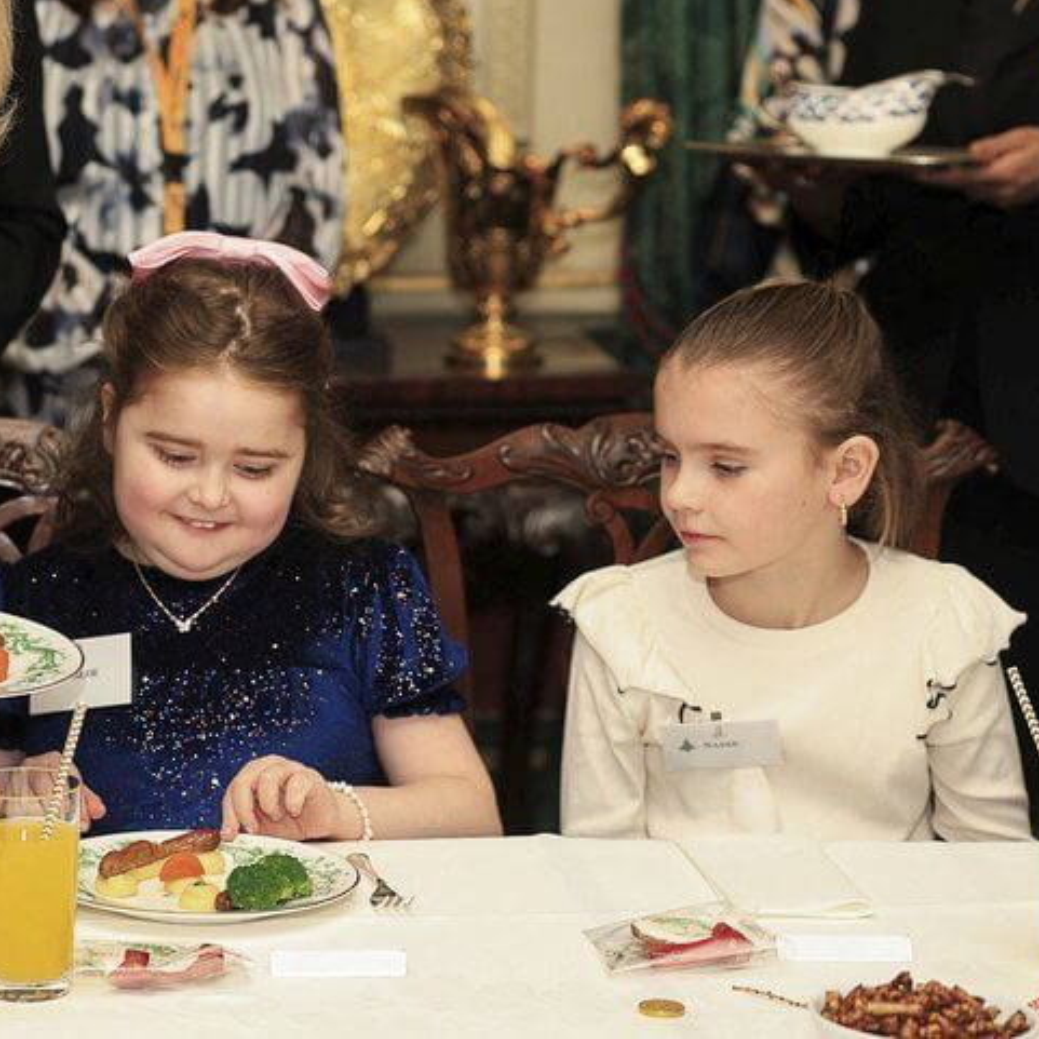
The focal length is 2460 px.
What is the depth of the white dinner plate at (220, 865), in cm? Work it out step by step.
Opposite edges: (78, 874), (360, 883)
True span ≈ 22.3 cm
Apparent span = √((360 − 78)² + (883 − 874)²) = 282 px
Depth = focal length × true span / apparent span = 2460 × 22.3 / 282 = 194.5 cm
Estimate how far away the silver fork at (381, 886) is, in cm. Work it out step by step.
Opposite edges: (347, 854), (404, 910)
True span ≈ 6.3 cm
Apparent span = √((404 − 347)² + (910 − 854)²) = 80 px
Depth = focal length × true span / apparent span = 2460 × 6.3 / 80 = 193.7 cm
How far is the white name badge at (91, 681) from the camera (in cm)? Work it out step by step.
Opposite edges: (28, 696), (133, 696)
True span ≈ 10.2 cm
Apparent span = 133 − 28 = 105 px
Depth = focal length × true span / apparent span = 2460 × 10.2 / 105 = 239.0 cm
